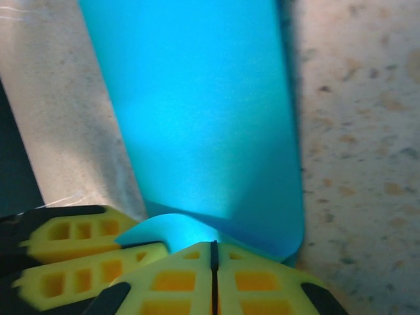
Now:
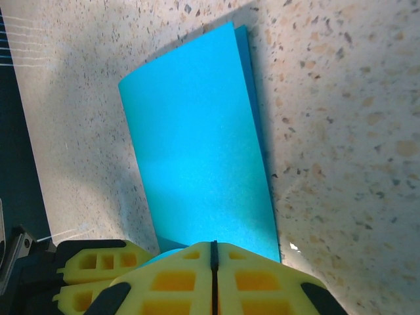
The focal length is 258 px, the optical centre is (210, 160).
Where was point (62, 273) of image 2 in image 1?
[25, 247]
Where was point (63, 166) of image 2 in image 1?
[43, 127]
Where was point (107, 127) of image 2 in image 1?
[80, 68]
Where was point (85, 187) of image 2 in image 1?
[67, 148]
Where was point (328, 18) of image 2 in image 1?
out of view
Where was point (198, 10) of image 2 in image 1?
out of view
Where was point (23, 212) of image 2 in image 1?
[12, 181]
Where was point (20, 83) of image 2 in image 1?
out of view
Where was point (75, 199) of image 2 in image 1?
[59, 163]
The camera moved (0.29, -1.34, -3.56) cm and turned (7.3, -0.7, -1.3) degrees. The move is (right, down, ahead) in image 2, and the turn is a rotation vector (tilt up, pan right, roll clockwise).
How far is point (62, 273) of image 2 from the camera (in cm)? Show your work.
Same point in image 1: (25, 247)
Lens distortion: small
Without the rotation = (25, 247) rotated by (-7.3, 0.7, 1.3) degrees = (18, 280)
Disparity in x = 18 - 62 = -44 px
Pixels from centre = 18 - 210 = -192 px
Depth = (focal length × move right - pixels from centre × move ahead) / disparity = (258 × 0.29 - (-192) × (-3.56)) / (-44) = (74.82 - 683.52) / (-44) = -608.7 / (-44) = 13.8 cm
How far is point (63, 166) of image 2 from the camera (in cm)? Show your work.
Same point in image 1: (43, 127)
Lens distortion: small
Without the rotation = (43, 127) rotated by (-7.3, 0.7, 1.3) degrees = (49, 157)
Disparity in x = 49 - 63 = -14 px
Pixels from centre = 49 - 210 = -161 px
Depth = (focal length × move right - pixels from centre × move ahead) / disparity = (258 × 0.29 - (-161) × (-3.56)) / (-14) = (74.82 - 573.16) / (-14) = -498.34 / (-14) = 35.6 cm
